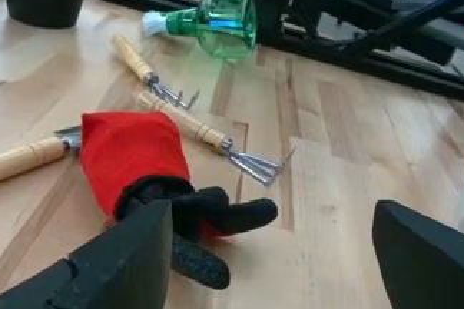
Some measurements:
Prompt: What's the horizontal offset of the red-and-black glove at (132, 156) from the tool tip in this view in inches?
Response: Best guess: 3.0 in left.

Prompt: By how much should the gripper move forward to bring its tips level with the red-and-black glove in inches?
Response: 7.1 in in the pointing direction.

